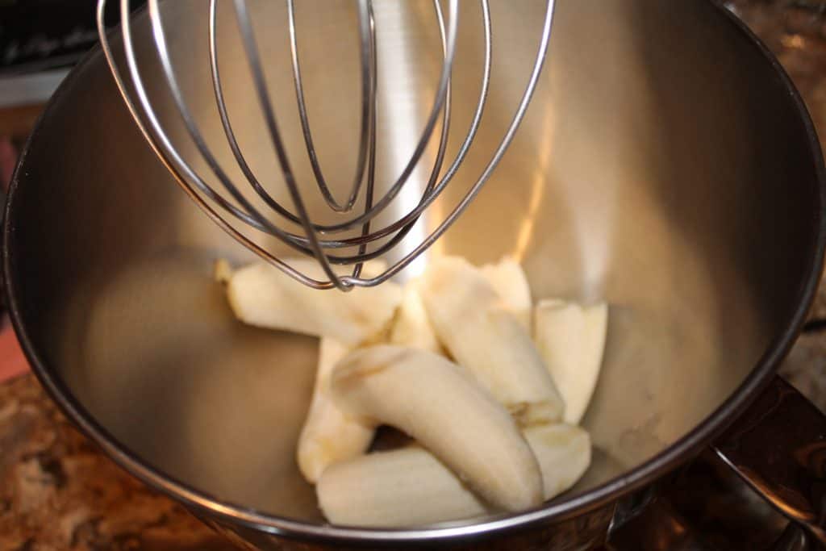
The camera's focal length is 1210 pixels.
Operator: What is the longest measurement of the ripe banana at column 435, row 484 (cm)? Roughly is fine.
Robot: 10 centimetres.
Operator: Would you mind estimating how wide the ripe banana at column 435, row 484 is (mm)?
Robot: 25 millimetres.
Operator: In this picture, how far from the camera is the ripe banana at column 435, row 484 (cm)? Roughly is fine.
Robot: 43 centimetres.
